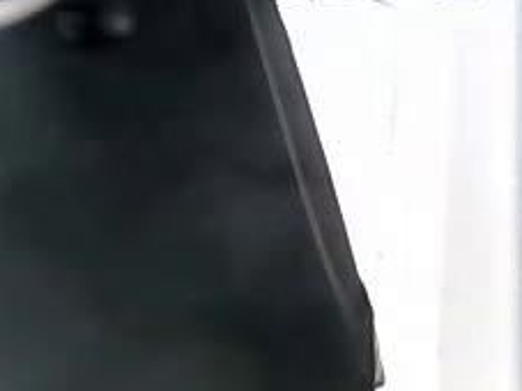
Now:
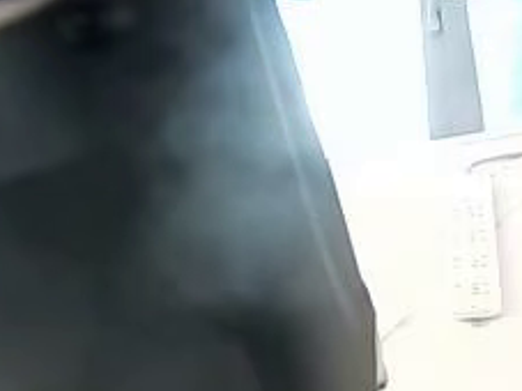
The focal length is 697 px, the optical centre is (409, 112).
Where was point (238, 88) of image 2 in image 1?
moved
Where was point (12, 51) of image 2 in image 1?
on the gripper
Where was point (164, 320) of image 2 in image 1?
on the gripper
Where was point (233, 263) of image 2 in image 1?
on the gripper
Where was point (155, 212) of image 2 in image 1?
on the gripper
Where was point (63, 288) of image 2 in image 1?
on the gripper
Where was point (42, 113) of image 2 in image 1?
on the gripper
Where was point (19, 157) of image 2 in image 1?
on the gripper
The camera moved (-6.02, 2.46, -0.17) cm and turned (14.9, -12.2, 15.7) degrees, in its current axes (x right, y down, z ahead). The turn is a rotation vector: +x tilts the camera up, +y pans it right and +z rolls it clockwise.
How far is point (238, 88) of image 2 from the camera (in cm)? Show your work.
Same point in image 1: it moved, so can't triangulate
Depth: about 5.6 cm
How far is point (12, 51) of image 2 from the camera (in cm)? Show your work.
Same point in image 1: it moves with the camera, so can't triangulate
Depth: about 4.8 cm
